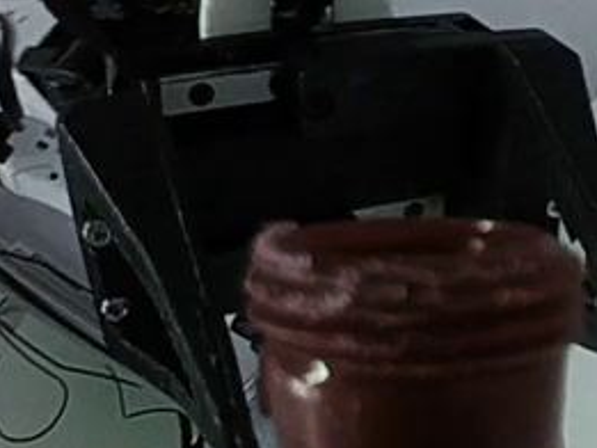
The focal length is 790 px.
estimated depth of point (364, 12)	21.1 centimeters
depth of point (588, 446)	40.2 centimeters
point (588, 446) to point (408, 35) dist	29.8 centimeters
measured depth of point (296, 158)	20.0 centimeters
d_depth(point (26, 236), point (248, 220))	54.2 centimeters
